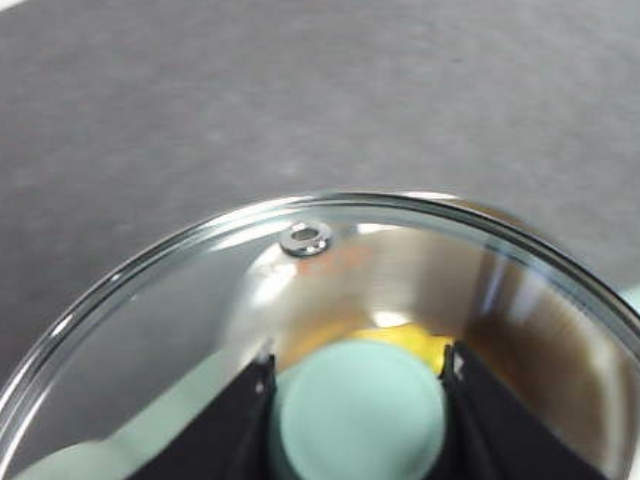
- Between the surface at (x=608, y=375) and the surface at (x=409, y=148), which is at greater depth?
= surface at (x=409, y=148)
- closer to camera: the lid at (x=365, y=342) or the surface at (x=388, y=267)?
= lid at (x=365, y=342)
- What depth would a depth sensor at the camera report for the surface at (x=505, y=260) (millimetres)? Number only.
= 168
